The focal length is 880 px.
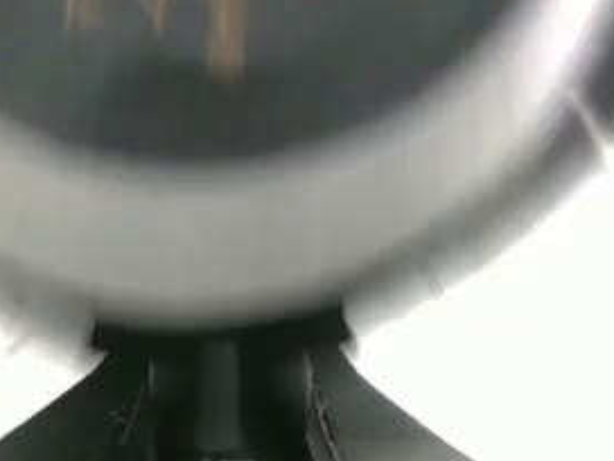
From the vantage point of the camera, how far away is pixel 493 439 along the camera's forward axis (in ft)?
0.720

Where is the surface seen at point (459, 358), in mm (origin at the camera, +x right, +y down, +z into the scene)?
(36, 31, 218)

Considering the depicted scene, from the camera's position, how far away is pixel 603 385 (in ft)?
0.734

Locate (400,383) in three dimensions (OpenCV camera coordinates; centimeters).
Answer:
(2.2, 3.6, 21.5)

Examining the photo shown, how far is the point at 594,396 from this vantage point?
223 millimetres

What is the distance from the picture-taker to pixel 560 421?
22.2 cm

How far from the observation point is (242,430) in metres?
0.110

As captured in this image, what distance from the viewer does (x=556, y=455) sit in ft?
0.730

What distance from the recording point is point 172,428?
0.347ft

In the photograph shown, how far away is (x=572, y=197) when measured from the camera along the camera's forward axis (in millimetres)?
222

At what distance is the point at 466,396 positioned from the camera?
21.8 cm
